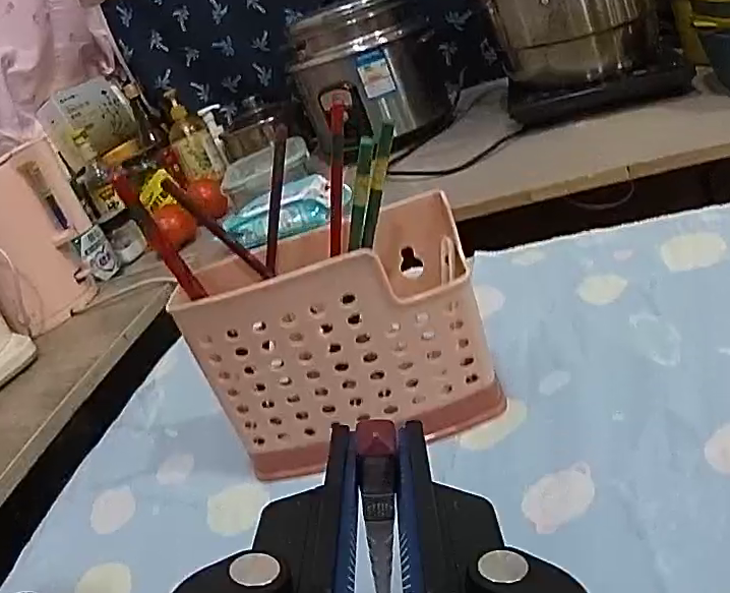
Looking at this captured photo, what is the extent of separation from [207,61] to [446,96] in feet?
1.949

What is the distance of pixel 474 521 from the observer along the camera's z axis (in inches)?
3.57

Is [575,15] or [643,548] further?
[575,15]

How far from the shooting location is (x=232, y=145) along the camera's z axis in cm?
123.0

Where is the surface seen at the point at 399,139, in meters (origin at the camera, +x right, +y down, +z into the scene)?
(0.055, -0.256, 1.009)

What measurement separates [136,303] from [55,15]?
79.3 cm

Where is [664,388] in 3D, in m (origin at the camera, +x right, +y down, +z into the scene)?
(0.192, 0.059, 0.370)

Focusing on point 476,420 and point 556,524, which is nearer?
point 556,524

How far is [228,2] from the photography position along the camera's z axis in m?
1.222

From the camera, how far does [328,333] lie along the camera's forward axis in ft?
1.254

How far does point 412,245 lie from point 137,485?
28.9 cm

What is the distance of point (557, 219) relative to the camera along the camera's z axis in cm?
72.6

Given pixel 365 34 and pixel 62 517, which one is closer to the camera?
pixel 62 517

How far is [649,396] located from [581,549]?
0.124m

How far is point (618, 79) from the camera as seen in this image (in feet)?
2.581

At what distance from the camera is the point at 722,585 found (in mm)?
237

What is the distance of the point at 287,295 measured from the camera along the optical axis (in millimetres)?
369

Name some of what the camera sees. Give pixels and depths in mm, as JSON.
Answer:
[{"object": "basket", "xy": [338, 343], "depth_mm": 385}, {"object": "chopstick", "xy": [376, 502], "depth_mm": 115}]
